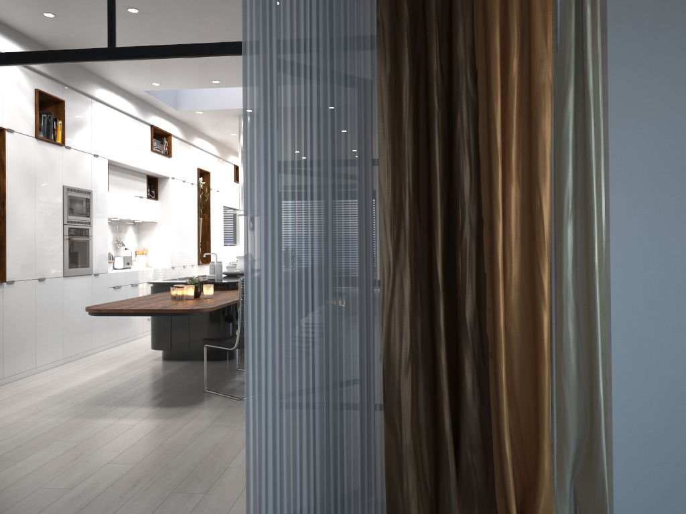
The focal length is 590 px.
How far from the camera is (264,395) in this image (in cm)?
228

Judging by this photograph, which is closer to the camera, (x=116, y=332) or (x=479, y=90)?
(x=479, y=90)

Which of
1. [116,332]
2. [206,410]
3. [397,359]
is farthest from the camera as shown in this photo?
[116,332]

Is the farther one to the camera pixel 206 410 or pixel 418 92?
pixel 206 410

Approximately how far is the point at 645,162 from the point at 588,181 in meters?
0.28

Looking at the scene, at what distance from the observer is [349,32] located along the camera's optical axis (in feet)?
7.39

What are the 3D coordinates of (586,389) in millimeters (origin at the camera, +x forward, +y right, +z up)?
(2120, 869, -530)

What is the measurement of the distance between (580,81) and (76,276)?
20.0 ft

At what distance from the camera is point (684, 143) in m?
2.18

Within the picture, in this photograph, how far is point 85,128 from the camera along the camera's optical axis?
697 cm

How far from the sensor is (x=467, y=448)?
2.12m

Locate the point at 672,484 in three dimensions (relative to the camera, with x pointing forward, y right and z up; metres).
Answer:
(2.17, 1.21, -0.89)

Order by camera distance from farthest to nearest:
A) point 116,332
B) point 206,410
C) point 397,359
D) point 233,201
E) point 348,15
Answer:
1. point 233,201
2. point 116,332
3. point 206,410
4. point 348,15
5. point 397,359

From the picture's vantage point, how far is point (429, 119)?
6.95 ft

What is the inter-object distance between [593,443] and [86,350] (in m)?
6.25

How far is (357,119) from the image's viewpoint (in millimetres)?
2253

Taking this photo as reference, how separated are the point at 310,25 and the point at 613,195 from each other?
132 cm

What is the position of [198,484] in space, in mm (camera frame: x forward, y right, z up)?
(3153, -766, -1290)

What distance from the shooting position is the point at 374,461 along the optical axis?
223cm

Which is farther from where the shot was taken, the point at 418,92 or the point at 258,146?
the point at 258,146

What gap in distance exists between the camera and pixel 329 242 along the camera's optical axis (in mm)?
2257

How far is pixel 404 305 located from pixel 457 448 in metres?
0.55

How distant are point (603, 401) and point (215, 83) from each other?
259 inches
